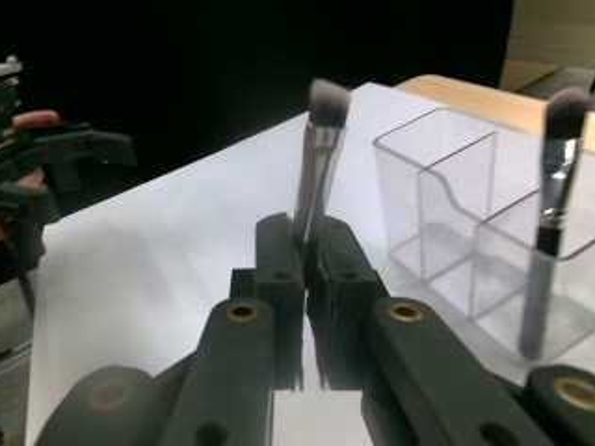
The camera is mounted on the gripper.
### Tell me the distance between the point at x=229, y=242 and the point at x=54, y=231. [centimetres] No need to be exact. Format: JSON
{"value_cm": 26}

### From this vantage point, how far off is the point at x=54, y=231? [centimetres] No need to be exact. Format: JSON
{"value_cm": 48}

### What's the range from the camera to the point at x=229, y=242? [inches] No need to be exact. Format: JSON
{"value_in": 15}

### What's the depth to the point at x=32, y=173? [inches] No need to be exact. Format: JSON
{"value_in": 12}

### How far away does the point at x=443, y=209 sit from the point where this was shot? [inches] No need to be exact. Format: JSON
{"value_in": 9}

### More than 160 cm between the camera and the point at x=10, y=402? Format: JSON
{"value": false}

